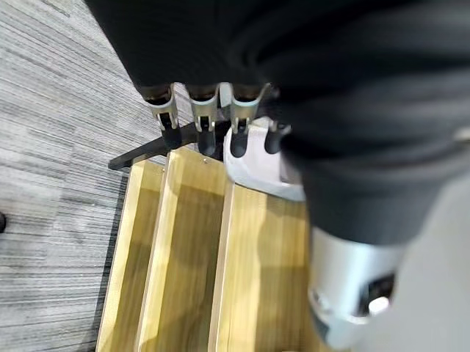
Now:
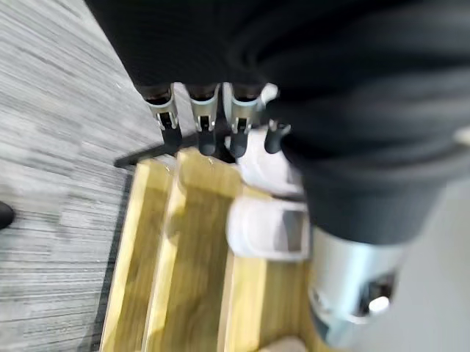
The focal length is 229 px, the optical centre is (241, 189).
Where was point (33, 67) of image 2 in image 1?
[23, 69]
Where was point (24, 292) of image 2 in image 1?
[18, 297]
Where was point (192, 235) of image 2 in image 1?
[185, 238]
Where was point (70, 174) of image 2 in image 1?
[63, 177]
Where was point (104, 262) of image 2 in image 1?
[101, 267]
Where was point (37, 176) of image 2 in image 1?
[29, 180]
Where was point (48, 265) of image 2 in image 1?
[42, 271]
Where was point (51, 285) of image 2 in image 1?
[46, 291]
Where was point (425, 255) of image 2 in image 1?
[436, 257]
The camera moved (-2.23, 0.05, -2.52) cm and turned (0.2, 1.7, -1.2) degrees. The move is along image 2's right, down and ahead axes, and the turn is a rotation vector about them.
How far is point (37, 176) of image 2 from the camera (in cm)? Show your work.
Same point in image 1: (29, 180)
Lens distortion: small
Corrected for the turn = (29, 180) rotated by (-0.2, -1.7, 1.2) degrees = (16, 176)
Parallax in x = 16 - 37 = -21 px
Pixels from centre = 16 - 241 = -225 px
Depth = (focal length * move right - pixels from centre * move ahead) / parallax = (229 * (-2.23) - (-225) * (-2.52)) / (-21) = (-510.67 - 567) / (-21) = -1077.67 / (-21) = 51.3 cm
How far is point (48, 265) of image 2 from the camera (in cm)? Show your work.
Same point in image 1: (42, 271)
Lens distortion: small
Corrected for the turn = (42, 271) rotated by (-0.2, -1.7, 1.2) degrees = (28, 270)
Parallax in x = 28 - 48 = -20 px
Pixels from centre = 28 - 241 = -213 px
Depth = (focal length * move right - pixels from centre * move ahead) / parallax = (229 * (-2.23) - (-213) * (-2.52)) / (-20) = (-510.67 - 536.76) / (-20) = -1047.43 / (-20) = 52.4 cm
